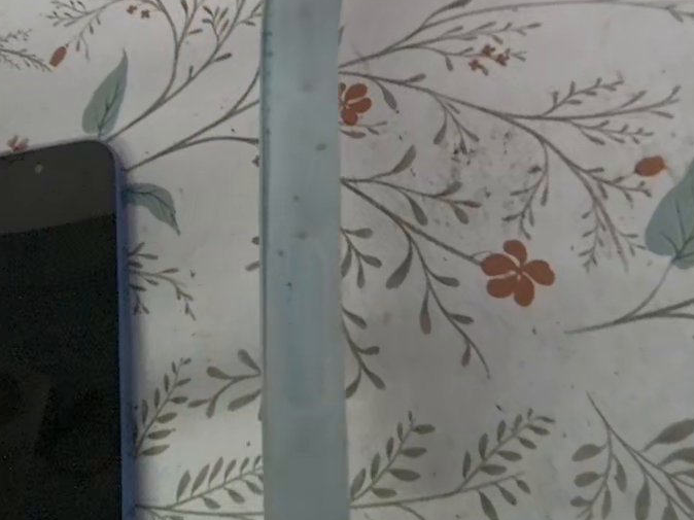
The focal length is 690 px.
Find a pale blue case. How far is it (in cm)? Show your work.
Pixel: (302, 136)
Endpoints: (263, 325), (341, 324)
Span in the image = √((341 - 263)² + (325 - 324)²) = 78 px
Actual span ≈ 1.0 cm
Distance = focal length · actual span / span in the image = 690 · 1.0 / 78 = 8.8 cm
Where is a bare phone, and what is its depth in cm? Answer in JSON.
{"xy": [8, 414], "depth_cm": 21.0}
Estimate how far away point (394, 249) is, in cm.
21.2
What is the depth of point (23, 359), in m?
0.215
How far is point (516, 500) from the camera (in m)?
0.181
